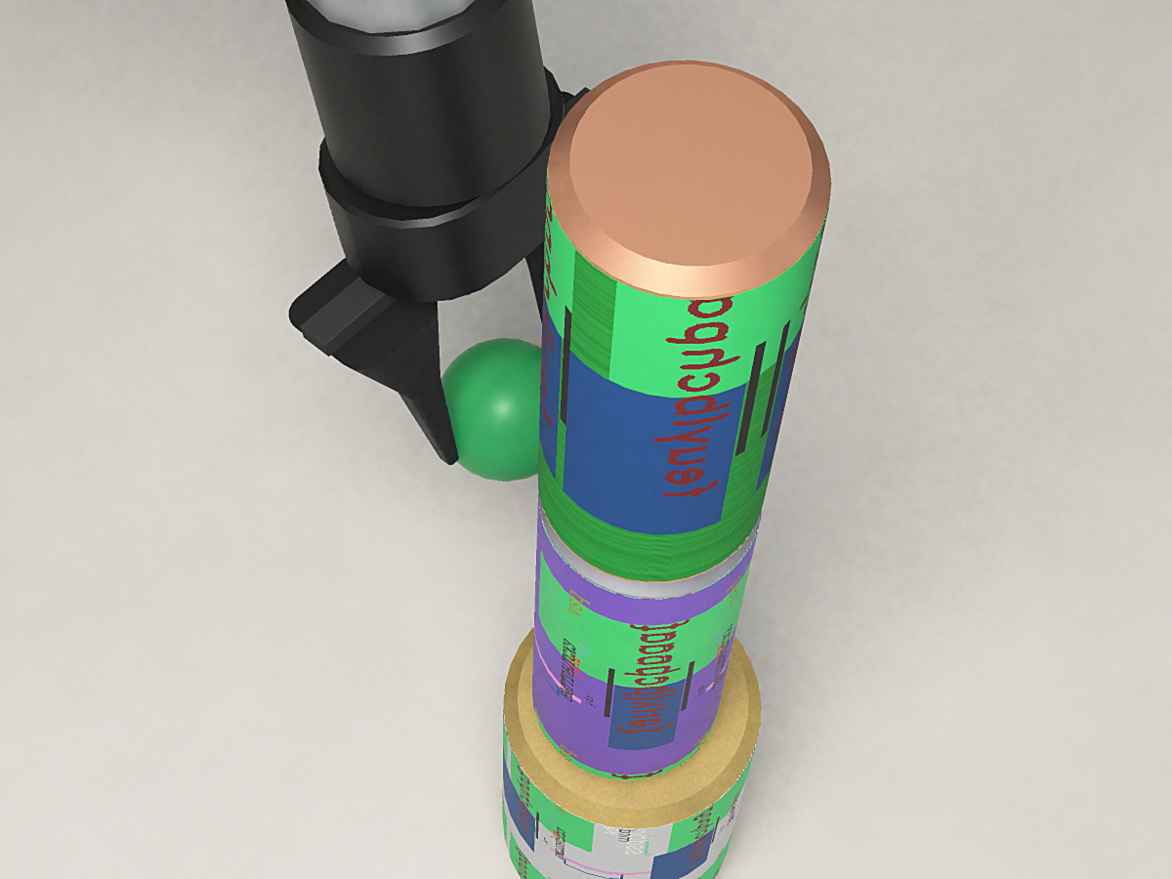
Question: Estimate the camera's range to the spot at pixel (72, 538).
Answer: Estimated at 813 mm.

Question: Tell me the distance from the viewpoint to the ball near (496, 408).
Answer: That's 686 mm.

Question: Along the viewing direction, how far away is the can near (672, 312)?
Answer: 434 mm, roughly.

Question: How far is the spot at pixel (1171, 401) from me, looking through this camera?
Answer: 852 mm, roughly.

Question: Range to the spot at pixel (43, 433)?
Answer: 832 mm or so.

Question: whether the spot at pixel (600, 624) is farther from the viewer than the spot at pixel (697, 802)
Answer: No.

Question: closest to cam between the spot at pixel (259, 313) and the spot at pixel (689, 595)?
Answer: The spot at pixel (689, 595) is nearer the lens.

